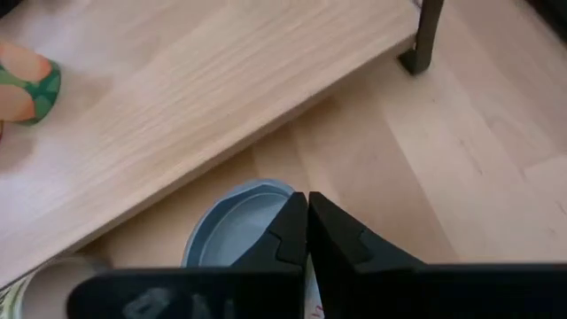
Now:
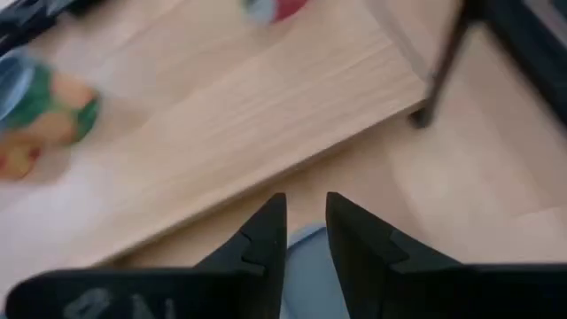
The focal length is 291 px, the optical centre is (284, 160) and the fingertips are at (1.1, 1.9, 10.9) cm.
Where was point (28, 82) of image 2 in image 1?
out of view
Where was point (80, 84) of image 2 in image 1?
[35, 56]
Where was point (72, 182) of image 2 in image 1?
[35, 165]
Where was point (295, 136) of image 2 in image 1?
[269, 88]
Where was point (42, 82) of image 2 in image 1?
out of view
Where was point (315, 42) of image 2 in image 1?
out of view
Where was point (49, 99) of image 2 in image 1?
out of view
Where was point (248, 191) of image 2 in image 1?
[225, 155]
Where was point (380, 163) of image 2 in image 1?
[371, 116]
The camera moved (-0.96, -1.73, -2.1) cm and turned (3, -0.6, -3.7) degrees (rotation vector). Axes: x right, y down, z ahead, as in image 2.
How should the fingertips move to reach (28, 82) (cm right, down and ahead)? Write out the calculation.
In image 1: out of view, so can't triangulate
Depth ≈ 22.2 cm
Right of the camera ≈ -19.9 cm
Down from the camera ≈ -6.1 cm
Offset = (right, down, depth) - fingertips = (-19.9, -6.1, 22.2) - (1.1, 1.9, 10.9) = (-21.0, -8.0, 11.3) cm
Would the fingertips close on that exact spot? no
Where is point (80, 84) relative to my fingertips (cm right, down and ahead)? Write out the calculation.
In image 1: (35, 56)
Lens distortion: small
Without the rotation = (35, 56) rotated by (-3, 0.6, 3.7) degrees = (51, 58)
Parallax in x = 51 - 80 = -29 px
Pixels from centre = 51 - 284 = -233 px
Depth = (focal length · move right - pixels from centre · move ahead) / parallax = (291 · (-0.96) - (-233) · (-2.1)) / (-29) = (-279.36 - 489.3) / (-29) = -768.66 / (-29) = 26.5 cm
Right of the camera ≈ -18.9 cm
Down from the camera ≈ -7.1 cm
Offset = (right, down, depth) - fingertips = (-18.9, -7.1, 26.5) - (1.1, 1.9, 10.9) = (-20.0, -9.0, 15.6) cm
Would the fingertips close on that exact spot? no
